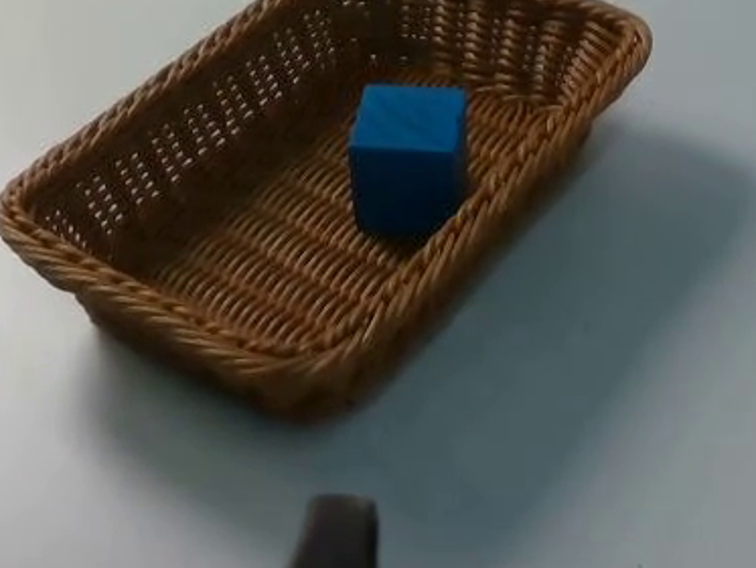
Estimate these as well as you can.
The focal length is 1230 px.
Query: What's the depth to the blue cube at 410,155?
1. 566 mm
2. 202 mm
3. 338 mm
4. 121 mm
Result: 1
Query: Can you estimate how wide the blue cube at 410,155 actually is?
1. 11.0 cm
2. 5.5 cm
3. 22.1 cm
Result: 2
